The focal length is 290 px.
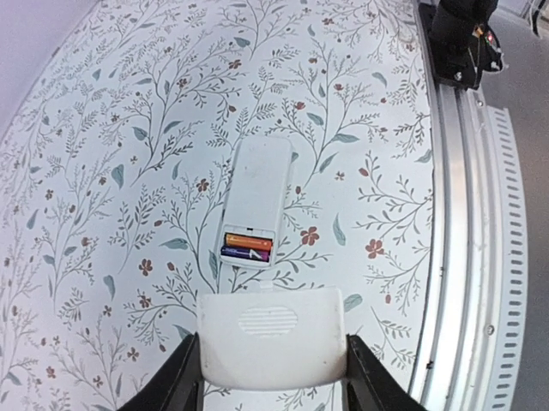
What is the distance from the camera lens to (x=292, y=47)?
1.202ft

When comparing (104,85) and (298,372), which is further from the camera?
(104,85)

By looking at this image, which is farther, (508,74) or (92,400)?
(508,74)

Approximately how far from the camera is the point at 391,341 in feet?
0.752

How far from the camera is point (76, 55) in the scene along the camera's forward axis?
43.9cm

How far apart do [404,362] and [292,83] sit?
1.085 ft

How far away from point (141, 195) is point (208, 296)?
25.1 centimetres

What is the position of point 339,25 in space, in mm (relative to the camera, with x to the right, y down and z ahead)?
(101, -265, 378)

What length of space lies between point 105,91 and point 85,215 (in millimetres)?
203

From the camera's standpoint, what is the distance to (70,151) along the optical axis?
346 millimetres

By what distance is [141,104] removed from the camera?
0.357m

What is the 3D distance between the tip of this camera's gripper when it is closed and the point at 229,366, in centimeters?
1.6

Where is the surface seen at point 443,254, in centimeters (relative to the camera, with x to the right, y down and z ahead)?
(16.8, 5.3, 25.1)

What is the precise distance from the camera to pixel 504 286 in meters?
0.228

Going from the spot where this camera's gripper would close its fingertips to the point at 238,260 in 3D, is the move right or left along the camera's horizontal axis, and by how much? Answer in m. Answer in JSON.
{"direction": "left", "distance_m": 0.030}

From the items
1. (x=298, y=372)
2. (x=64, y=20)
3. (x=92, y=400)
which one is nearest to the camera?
(x=298, y=372)

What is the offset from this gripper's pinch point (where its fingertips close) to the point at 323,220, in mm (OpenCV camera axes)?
(49, -34, 184)

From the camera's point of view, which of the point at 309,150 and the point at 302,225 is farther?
the point at 309,150

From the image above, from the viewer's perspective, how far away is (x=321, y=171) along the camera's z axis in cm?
29.5

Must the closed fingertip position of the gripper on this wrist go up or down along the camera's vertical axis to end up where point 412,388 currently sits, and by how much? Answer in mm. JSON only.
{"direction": "down", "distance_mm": 120}

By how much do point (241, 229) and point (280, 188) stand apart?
5.2cm

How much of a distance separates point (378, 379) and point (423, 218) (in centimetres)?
23.8

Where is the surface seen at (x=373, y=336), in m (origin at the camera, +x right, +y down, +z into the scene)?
(0.091, 0.122, 0.233)

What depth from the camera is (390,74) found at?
1.098ft

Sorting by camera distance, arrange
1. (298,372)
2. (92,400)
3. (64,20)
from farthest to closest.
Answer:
1. (64,20)
2. (92,400)
3. (298,372)

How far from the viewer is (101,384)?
234mm

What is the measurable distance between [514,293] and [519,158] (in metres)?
0.168
